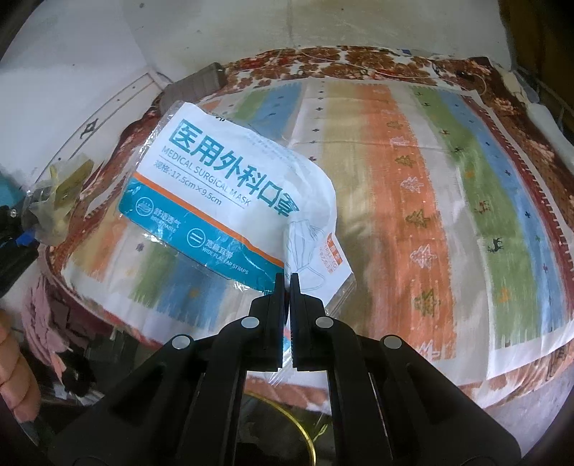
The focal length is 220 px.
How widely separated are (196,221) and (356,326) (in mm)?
213

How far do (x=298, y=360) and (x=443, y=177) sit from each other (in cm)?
41.8

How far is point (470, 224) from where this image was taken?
0.871ft

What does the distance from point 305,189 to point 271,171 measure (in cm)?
2.3

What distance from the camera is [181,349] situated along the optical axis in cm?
6.1

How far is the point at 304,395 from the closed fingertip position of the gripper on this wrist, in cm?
18.8

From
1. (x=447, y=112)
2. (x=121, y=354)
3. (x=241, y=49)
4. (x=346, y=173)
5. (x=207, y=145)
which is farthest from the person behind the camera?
(x=241, y=49)

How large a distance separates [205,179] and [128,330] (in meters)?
0.398

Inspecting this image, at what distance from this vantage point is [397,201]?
326 mm

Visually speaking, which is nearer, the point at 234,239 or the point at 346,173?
the point at 234,239

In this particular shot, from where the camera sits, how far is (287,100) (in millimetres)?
622

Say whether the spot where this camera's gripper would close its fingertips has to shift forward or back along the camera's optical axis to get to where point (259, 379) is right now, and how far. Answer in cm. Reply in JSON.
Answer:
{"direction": "forward", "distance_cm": 9.6}

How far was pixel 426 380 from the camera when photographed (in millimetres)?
45

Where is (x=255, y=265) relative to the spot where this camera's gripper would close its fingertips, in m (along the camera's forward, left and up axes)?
(0.000, 0.018, 0.014)

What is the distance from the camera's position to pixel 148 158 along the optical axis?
0.103 m

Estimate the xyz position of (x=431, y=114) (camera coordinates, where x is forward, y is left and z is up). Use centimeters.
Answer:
(45.4, -40.9, 31.5)

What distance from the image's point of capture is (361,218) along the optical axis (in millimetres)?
323

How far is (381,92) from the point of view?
55.9 cm

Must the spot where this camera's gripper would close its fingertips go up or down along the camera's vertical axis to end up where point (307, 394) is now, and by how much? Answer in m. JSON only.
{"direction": "down", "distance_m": 0.165}

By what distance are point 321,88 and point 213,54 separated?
80.2 centimetres

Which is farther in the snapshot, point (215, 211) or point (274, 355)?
point (215, 211)

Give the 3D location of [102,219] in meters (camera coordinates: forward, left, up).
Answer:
(0.501, 0.554, 0.023)

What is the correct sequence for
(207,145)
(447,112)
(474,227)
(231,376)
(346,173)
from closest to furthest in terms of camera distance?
(231,376) < (207,145) < (474,227) < (346,173) < (447,112)

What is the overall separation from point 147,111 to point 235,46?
24.34 inches

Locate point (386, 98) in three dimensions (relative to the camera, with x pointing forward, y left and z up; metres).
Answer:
(0.530, -0.309, 0.388)

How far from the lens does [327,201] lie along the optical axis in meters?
0.128

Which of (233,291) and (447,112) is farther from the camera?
(447,112)
